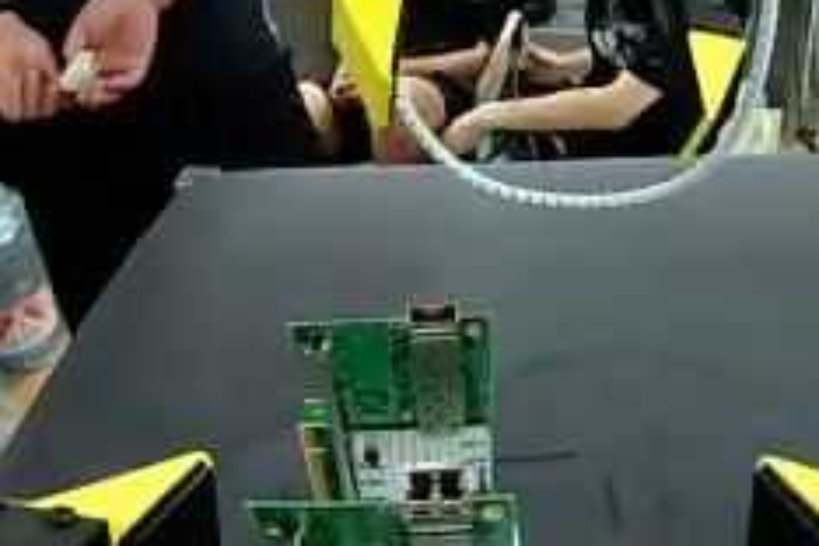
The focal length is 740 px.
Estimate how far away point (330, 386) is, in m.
0.23
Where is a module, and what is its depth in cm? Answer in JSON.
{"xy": [411, 383], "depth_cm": 23.8}
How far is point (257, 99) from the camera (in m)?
0.83
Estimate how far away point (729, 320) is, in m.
0.47
